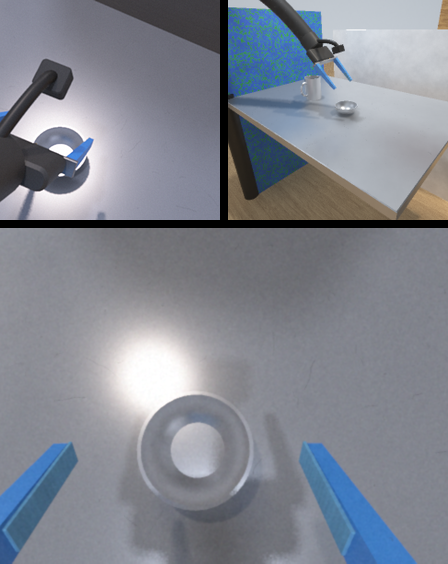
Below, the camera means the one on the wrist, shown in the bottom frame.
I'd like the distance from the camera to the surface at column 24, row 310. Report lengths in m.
Approximately 0.258 meters.
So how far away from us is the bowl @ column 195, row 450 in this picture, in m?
I'd say 0.218 meters.
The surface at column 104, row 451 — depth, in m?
That's 0.219 meters.
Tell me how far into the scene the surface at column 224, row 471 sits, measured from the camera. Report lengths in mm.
Around 211 millimeters.
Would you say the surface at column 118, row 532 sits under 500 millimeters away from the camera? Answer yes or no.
Yes
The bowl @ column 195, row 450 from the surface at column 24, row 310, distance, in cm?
Best guess: 24.6 centimeters.
